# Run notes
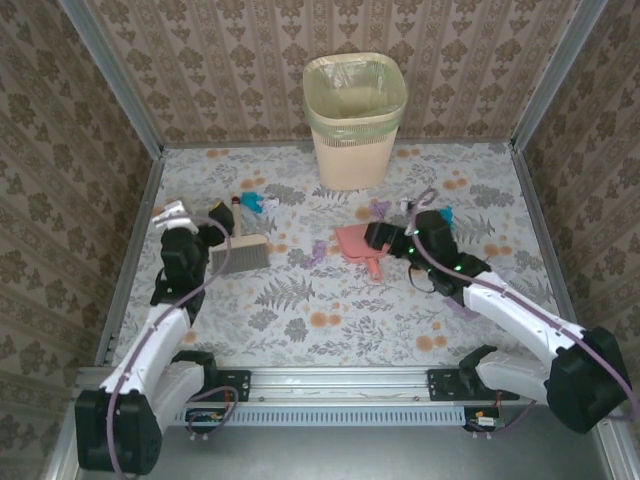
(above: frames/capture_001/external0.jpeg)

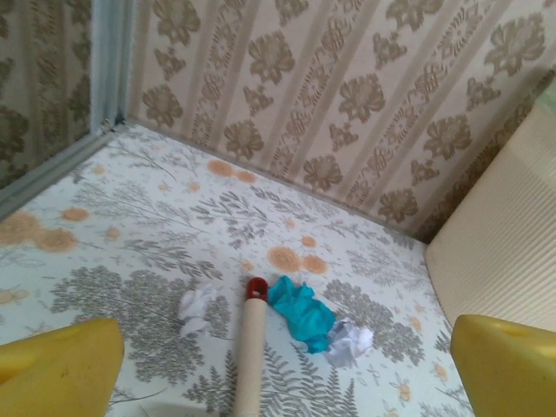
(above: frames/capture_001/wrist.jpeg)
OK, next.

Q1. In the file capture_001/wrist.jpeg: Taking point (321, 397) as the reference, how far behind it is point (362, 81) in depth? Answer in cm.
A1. 17.0 cm

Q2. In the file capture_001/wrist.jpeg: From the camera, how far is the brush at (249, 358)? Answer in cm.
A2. 29.3 cm

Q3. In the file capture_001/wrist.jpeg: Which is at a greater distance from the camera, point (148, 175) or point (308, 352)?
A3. Point (148, 175)

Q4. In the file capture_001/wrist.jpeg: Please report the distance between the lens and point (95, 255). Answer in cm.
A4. 32.9 cm

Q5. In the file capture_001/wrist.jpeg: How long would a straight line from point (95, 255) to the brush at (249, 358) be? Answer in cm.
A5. 17.9 cm

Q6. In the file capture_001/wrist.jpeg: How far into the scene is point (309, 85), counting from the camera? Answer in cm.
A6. 48.9 cm

